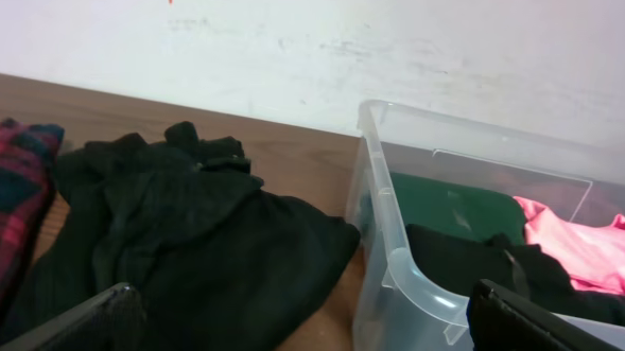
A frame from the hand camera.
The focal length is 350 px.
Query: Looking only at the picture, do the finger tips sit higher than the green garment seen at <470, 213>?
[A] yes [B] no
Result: B
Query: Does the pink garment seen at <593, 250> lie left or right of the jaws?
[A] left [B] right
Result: B
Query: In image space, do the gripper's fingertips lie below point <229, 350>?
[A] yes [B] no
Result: B
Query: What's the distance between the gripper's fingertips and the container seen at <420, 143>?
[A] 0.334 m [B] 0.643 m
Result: A
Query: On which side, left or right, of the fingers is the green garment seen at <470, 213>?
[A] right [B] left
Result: A
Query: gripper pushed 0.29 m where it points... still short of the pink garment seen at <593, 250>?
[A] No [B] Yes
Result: A
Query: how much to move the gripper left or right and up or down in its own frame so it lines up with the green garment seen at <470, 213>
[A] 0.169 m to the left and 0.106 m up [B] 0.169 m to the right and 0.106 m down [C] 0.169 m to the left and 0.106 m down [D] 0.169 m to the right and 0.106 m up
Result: B
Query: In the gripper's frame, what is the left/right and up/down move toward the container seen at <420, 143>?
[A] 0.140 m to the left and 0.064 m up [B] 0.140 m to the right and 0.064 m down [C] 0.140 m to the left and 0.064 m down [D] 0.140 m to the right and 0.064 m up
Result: B
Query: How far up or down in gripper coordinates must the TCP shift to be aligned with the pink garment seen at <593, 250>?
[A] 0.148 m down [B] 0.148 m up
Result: A
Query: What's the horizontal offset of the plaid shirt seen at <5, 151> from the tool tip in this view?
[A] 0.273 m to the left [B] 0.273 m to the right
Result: A
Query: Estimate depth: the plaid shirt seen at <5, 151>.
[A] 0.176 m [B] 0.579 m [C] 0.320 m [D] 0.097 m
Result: C
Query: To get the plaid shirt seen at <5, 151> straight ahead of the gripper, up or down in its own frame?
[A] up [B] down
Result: B
